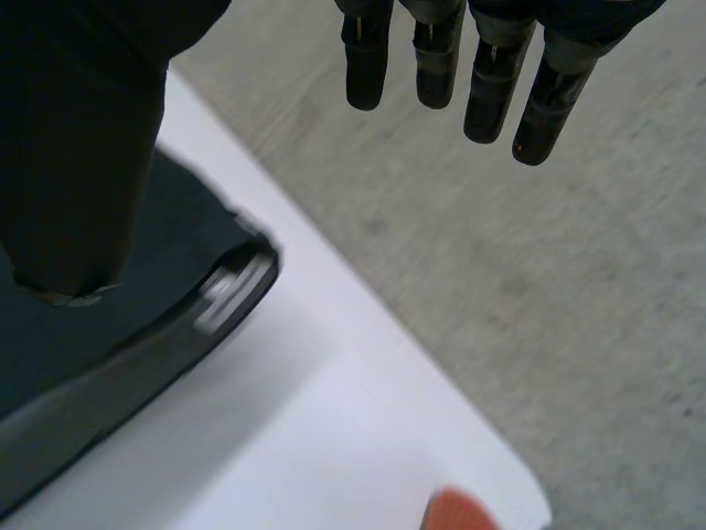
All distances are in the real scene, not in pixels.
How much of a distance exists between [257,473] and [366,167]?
417 millimetres

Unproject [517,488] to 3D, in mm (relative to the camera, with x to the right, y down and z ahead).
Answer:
(214, 288, 546)

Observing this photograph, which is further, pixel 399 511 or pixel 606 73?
pixel 606 73

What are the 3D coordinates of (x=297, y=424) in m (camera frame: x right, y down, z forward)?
(-0.042, 0.131, 0.349)

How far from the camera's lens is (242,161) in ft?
2.018

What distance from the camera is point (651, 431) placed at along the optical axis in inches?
21.44

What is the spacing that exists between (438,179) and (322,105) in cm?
19.0

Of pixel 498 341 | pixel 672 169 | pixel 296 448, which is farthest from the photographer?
pixel 498 341

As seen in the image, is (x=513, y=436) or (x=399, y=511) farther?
(x=513, y=436)

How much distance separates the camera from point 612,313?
1.741 ft

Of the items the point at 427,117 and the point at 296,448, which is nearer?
the point at 296,448

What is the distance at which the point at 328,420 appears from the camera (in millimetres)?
379

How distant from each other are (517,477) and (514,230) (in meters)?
0.325

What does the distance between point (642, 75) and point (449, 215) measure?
0.258 m

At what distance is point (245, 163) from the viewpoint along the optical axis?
0.619m

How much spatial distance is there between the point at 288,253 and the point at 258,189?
117 millimetres

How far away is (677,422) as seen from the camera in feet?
1.745

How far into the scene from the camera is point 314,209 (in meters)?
0.637

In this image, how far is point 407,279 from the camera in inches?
24.11

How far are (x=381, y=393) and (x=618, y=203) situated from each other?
35.1 cm

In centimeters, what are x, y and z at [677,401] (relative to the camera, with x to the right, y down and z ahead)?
(40.2, 17.1, 52.7)

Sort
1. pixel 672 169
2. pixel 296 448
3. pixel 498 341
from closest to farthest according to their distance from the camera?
pixel 296 448 → pixel 672 169 → pixel 498 341

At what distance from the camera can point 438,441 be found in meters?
0.485
